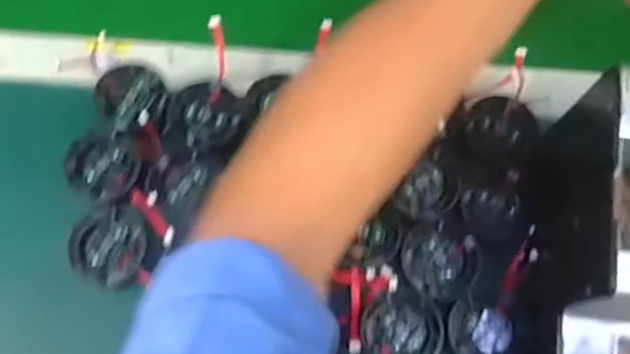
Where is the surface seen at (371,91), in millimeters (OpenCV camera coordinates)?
(27, -40, 270)

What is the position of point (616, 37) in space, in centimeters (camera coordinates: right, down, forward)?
(70.6, -32.7, 131.7)

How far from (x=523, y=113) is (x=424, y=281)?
0.144 meters

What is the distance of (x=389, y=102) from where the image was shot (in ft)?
0.907

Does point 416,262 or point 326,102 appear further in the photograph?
point 416,262

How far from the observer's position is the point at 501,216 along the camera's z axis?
15.37 inches

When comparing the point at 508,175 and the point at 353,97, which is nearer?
the point at 353,97

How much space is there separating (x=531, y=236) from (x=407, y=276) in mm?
91

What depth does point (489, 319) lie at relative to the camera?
37.0 centimetres

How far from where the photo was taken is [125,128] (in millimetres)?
413

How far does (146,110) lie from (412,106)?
0.694 ft

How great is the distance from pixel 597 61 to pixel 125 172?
1333 mm

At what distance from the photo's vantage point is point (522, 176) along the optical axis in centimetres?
39.5

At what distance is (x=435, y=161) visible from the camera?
40.1 cm

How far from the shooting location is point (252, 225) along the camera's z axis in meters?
0.253

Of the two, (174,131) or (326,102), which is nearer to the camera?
(326,102)

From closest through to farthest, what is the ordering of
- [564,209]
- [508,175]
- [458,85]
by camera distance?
1. [458,85]
2. [564,209]
3. [508,175]

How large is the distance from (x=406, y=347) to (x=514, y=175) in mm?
142

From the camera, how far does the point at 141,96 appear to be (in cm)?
41.9

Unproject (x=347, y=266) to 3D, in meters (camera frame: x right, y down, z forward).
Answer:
(0.022, 0.061, 0.386)

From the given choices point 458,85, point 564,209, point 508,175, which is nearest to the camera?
point 458,85

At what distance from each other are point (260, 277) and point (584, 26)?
53.86 inches

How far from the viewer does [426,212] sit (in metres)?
0.390
